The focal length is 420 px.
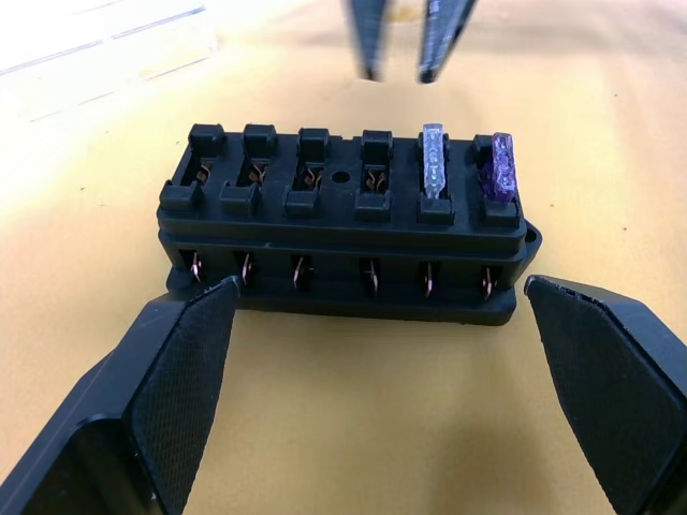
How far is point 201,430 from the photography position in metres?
0.08

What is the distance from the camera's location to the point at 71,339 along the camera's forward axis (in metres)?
0.12

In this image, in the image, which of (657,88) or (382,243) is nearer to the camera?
(382,243)

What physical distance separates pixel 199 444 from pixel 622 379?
7.2cm

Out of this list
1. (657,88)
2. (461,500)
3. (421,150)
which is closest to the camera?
(461,500)

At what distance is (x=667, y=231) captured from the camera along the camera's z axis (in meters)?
0.13

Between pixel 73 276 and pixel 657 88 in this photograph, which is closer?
pixel 73 276

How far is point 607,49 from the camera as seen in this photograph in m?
0.20

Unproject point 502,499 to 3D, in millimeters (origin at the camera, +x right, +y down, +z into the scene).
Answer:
(34, 53, 89)

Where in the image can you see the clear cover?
(107, 62)

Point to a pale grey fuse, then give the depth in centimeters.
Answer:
(432, 160), 10.5 centimeters

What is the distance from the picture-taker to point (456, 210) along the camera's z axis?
104mm

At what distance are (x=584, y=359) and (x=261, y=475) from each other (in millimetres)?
73

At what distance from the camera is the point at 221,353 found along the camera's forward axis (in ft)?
0.29

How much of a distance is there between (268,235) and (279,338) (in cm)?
3.0

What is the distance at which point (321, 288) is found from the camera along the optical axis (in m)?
0.12

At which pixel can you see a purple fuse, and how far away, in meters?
(496,167), 0.104 meters

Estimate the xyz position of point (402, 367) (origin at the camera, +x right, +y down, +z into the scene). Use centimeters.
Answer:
(1.5, 3.0, 11.0)

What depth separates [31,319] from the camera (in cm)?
12.2

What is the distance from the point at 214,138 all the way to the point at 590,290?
0.325 feet
